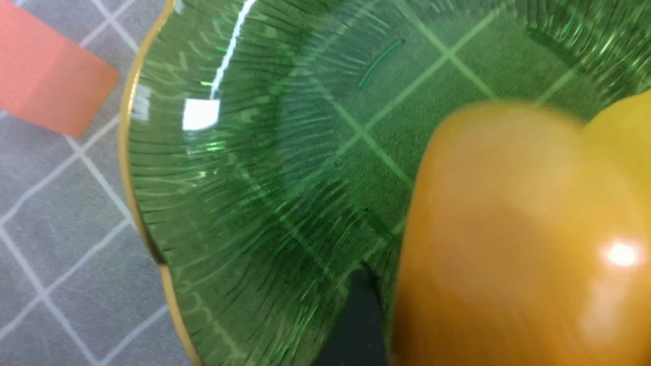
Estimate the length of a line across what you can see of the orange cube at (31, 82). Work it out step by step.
True size ~ 3.7 cm
Edge pixels: (11, 114), (62, 35)
Apparent size = sqrt((62 - 11)**2 + (114 - 35)**2) = 94 px
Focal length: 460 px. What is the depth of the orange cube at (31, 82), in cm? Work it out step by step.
Depth = focal length * true size / apparent size = 460 * 3.7 / 94 = 18.1 cm
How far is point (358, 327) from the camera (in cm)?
8.8
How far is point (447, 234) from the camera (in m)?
0.093
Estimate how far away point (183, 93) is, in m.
0.175
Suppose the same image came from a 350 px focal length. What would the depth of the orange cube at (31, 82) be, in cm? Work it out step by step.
Depth = focal length * true size / apparent size = 350 * 3.7 / 94 = 13.8 cm
